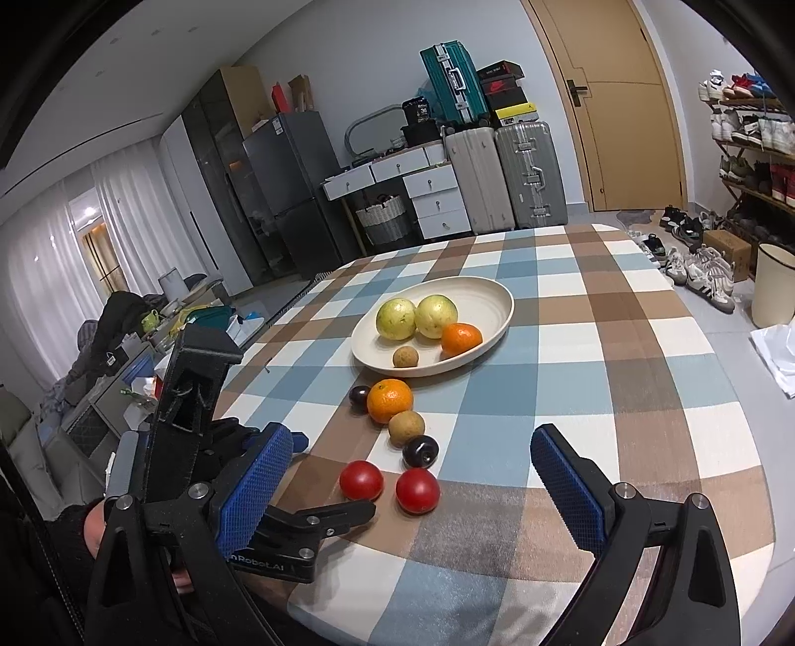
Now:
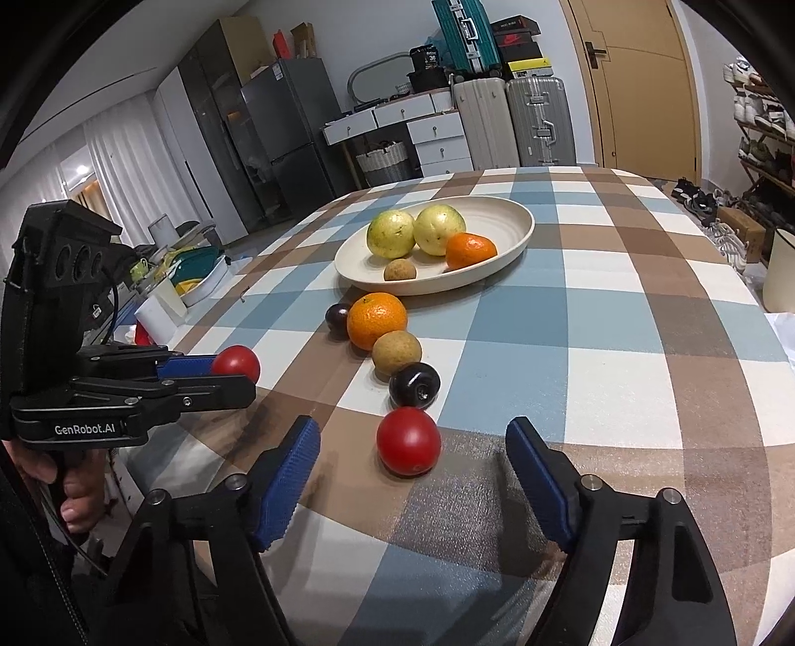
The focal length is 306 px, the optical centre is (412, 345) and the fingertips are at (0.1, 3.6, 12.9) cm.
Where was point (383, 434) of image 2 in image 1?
[400, 486]
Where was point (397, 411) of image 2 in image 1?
[409, 471]
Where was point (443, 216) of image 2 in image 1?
[439, 307]
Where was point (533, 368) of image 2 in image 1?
[508, 434]
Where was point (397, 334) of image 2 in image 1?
[406, 414]
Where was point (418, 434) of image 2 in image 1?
[424, 485]
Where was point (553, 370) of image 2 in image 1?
[523, 435]
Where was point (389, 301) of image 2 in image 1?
[399, 387]
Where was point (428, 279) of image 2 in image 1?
[428, 367]
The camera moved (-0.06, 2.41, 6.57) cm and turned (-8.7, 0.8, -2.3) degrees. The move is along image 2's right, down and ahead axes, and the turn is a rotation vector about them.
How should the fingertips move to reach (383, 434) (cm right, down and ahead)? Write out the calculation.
Match in image 1: (400, 486)
Lens distortion: too large to triangulate
Depth: about 13.2 cm
Right of the camera: about -1.3 cm
Down from the camera: about 4.0 cm
From the fingertips = (right, down, depth) - fingertips = (-1.3, 4.0, 13.2) - (0.1, 3.6, 12.9) = (-1.4, 0.4, 0.3) cm
Between the fingers? yes
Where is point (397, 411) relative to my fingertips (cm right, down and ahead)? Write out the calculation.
Match in image 1: (409, 471)
Lens distortion: small
Corrected for the turn = (409, 471) rotated by (8.7, -0.8, 2.3) degrees = (401, 419)
Parallax in y = 419 - 411 = 8 px, too small to triangulate
Depth: about 14.0 cm
Right of the camera = (x - centre x) * depth / focal length = (397 - 412) * 14.0 / 306 = -0.7 cm
Down from the camera = (y - centre y) * depth / focal length = (411 - 345) * 14.0 / 306 = 3.0 cm
From the fingertips = (right, down, depth) - fingertips = (-0.7, 3.0, 14.0) - (0.1, 3.6, 12.9) = (-0.8, -0.6, 1.1) cm
Between the fingers? maybe
